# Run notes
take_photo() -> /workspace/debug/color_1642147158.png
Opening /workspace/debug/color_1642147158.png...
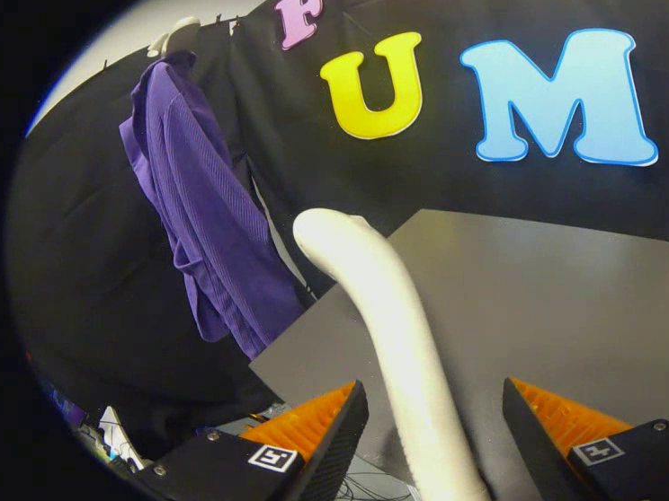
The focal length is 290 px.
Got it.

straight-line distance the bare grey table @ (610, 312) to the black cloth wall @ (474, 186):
46.2 centimeters
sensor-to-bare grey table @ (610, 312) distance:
13.1 centimeters
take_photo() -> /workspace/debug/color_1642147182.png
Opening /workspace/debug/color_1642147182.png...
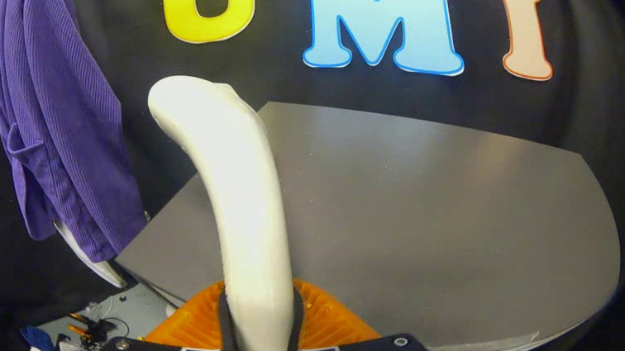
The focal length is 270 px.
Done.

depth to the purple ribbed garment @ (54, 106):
17.1 centimeters
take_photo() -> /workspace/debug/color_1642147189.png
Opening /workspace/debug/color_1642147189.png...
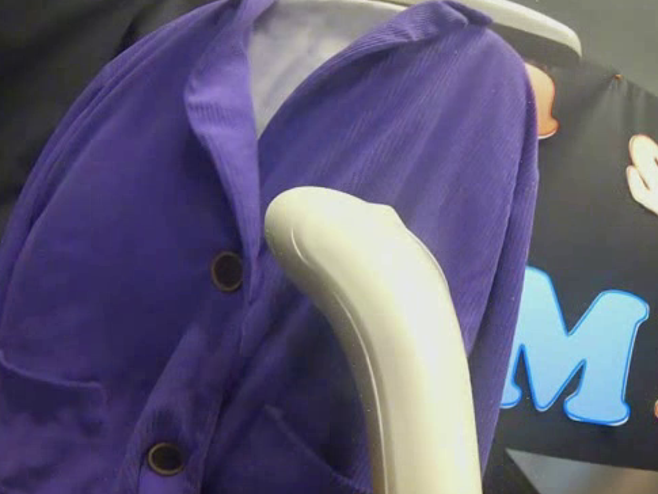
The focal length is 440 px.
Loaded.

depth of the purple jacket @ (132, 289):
24.5 centimeters
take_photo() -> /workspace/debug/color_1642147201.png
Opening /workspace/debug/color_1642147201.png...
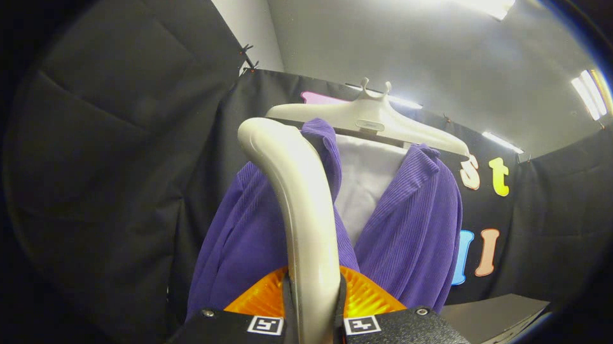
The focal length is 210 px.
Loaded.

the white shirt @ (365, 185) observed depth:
27.8 centimeters
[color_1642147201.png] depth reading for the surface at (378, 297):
8.1 centimeters
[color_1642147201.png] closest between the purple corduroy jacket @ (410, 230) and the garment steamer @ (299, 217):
the garment steamer
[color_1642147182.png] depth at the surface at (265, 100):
61.4 centimeters
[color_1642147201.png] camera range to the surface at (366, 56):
201.5 centimeters
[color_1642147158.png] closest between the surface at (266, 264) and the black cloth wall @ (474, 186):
the surface at (266, 264)
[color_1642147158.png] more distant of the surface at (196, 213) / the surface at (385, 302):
the surface at (196, 213)
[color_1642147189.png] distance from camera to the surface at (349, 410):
22.1 centimeters
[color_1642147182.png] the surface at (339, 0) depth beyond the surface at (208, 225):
26.5 centimeters
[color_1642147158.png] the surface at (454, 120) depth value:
50.0 centimeters
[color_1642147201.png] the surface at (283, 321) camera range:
6.1 centimeters
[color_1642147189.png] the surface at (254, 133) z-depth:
25.3 centimeters
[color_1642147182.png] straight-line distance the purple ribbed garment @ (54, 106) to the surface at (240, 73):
47.2 centimeters
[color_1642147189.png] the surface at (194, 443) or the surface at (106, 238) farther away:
the surface at (106, 238)
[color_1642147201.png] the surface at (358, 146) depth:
29.7 centimeters
